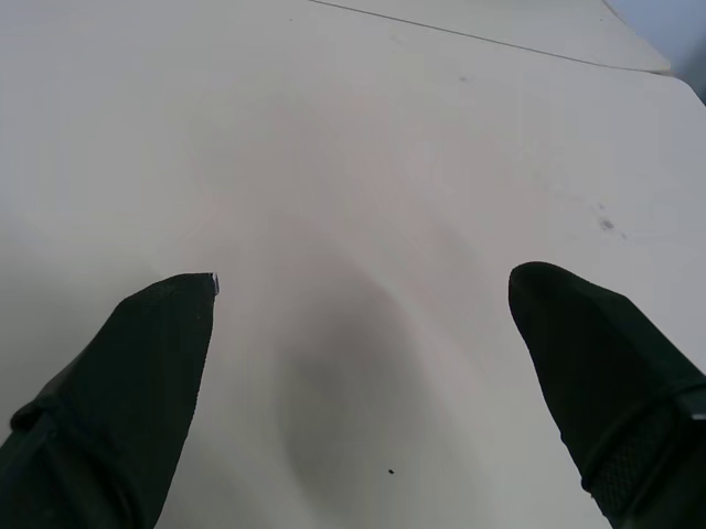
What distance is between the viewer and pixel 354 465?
10.8 centimetres

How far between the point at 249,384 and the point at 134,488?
5.2cm

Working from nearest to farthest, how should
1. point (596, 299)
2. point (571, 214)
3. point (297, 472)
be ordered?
point (596, 299), point (297, 472), point (571, 214)

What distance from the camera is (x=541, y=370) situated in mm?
87

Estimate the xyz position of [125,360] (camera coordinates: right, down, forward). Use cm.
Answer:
(-3.1, 1.4, 6.1)

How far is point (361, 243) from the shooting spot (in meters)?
0.153

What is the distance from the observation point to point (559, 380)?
0.258ft

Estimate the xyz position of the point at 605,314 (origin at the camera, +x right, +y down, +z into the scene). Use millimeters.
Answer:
(41, 8, 69)

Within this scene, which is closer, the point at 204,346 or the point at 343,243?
the point at 204,346

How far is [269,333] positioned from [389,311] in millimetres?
39

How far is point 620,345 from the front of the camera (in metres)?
0.065

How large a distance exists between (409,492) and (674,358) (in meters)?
0.070

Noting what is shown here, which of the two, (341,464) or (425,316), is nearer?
(341,464)

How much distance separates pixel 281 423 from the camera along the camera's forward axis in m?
0.110

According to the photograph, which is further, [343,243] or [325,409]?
[343,243]

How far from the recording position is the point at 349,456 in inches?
4.29

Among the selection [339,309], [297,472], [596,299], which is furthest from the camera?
[339,309]

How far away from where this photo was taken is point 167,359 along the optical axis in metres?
0.072

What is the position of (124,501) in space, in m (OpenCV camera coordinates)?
(-0.031, 0.034, 0.061)

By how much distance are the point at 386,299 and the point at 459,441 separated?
4.7cm

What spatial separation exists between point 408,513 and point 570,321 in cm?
6.2

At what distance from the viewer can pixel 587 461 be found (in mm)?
70
